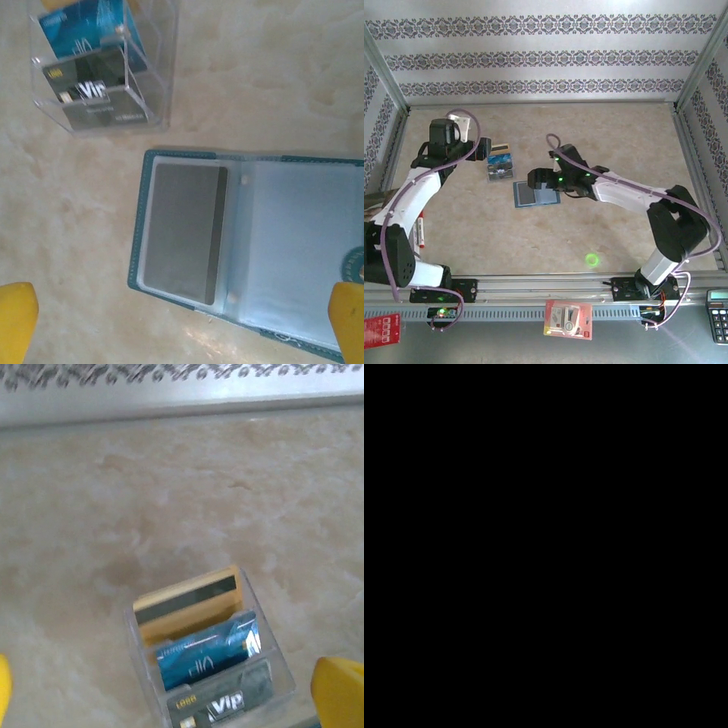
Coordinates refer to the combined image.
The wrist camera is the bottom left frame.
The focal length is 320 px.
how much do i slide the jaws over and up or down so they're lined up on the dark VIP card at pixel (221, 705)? 4.5 centimeters right / 13.3 centimeters down
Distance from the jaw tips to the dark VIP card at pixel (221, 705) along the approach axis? Approximately 9.5 centimeters
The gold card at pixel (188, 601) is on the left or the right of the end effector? Right
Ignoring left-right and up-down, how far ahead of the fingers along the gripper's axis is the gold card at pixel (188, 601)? Approximately 13.7 centimeters
